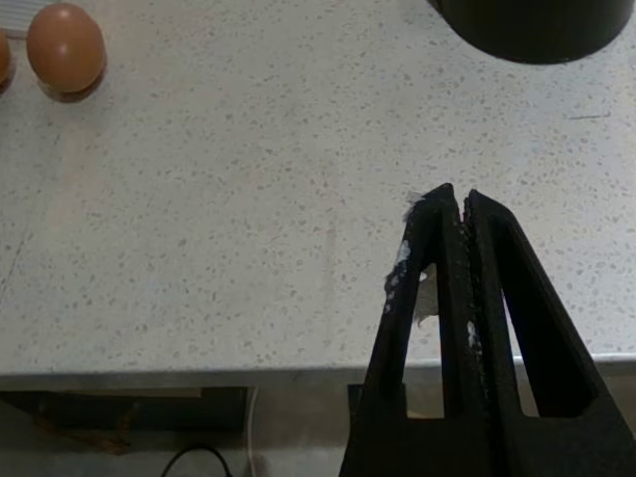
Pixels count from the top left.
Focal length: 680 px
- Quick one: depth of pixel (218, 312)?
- 368 mm
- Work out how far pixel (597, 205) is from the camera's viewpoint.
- 367 mm
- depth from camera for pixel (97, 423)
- 1154 mm
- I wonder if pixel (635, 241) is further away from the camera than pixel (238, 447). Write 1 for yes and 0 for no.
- 0
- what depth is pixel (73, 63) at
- 421 mm
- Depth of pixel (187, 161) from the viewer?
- 412 mm
